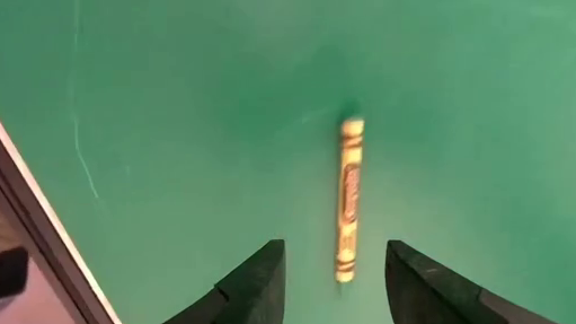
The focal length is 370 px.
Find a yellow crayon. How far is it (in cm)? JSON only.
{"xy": [347, 200], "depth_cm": 16.8}
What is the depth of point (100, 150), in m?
0.17
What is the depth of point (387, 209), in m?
0.17
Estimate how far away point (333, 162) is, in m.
0.17
